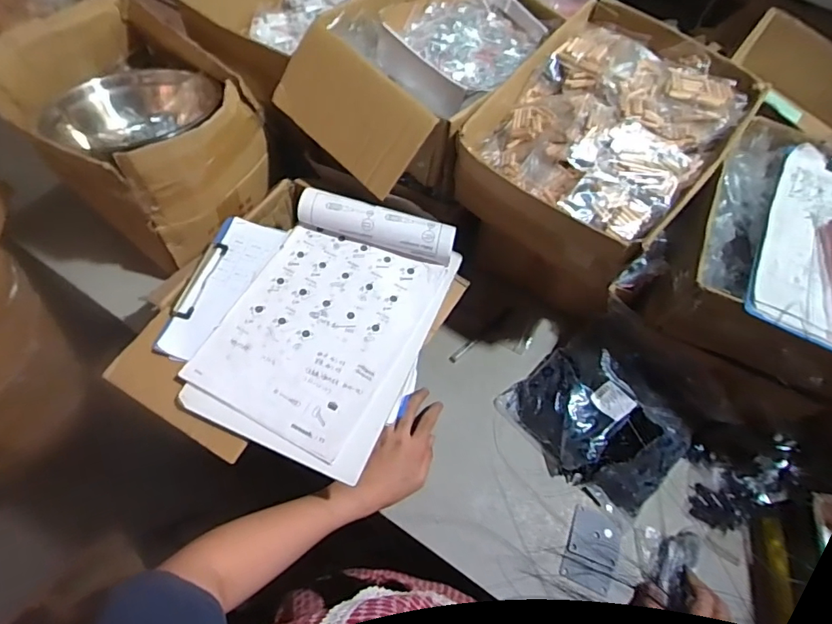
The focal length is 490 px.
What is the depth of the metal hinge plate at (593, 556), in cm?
64.3
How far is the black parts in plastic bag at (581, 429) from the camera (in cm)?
68.7
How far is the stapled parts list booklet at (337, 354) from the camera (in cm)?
60.5
